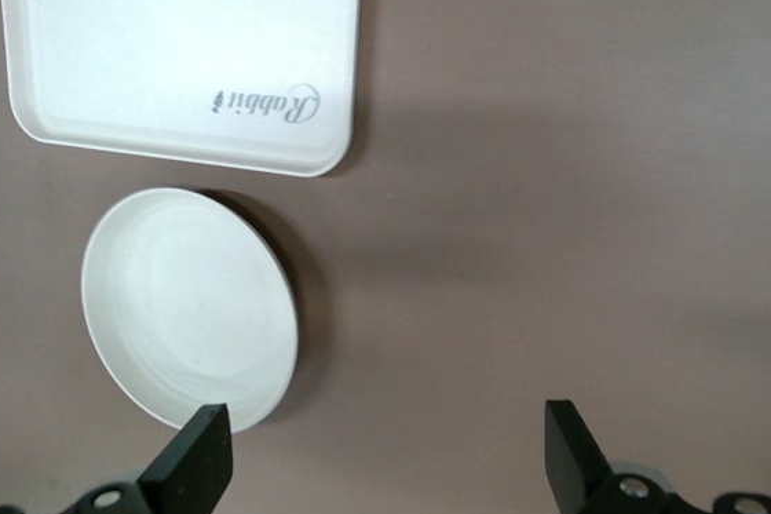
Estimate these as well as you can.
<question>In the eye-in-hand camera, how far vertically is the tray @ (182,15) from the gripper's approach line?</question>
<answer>Up 0.180 metres</answer>
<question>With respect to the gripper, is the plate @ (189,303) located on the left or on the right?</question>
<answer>Left</answer>
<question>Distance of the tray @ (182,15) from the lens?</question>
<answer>~0.388 metres</answer>
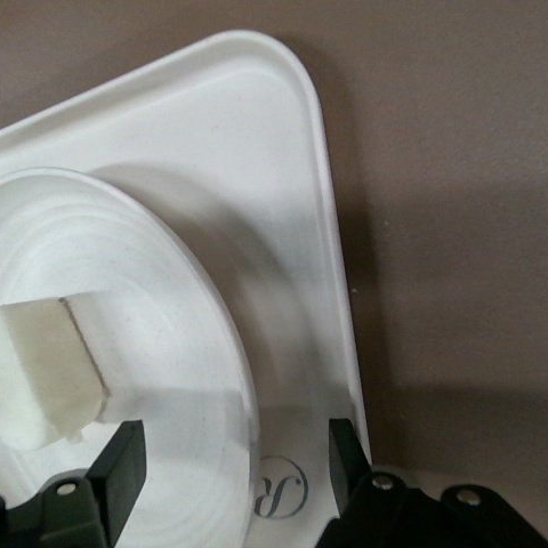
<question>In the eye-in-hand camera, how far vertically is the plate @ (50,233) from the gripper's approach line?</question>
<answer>Up 0.074 metres</answer>
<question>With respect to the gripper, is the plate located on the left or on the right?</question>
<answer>Left</answer>
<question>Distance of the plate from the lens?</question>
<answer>~0.197 metres</answer>
